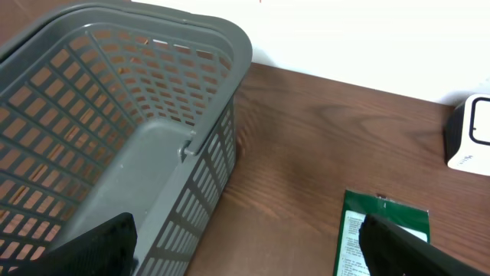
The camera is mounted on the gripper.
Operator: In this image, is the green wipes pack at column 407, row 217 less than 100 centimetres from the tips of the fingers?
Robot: Yep
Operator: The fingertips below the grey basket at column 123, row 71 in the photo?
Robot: Yep
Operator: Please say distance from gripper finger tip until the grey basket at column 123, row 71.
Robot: 43.6 centimetres
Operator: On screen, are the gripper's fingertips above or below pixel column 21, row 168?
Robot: Below
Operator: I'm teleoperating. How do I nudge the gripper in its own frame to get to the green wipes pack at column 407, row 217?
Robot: 27.8 centimetres to the right, then 23.7 centimetres down, then 25.2 centimetres forward
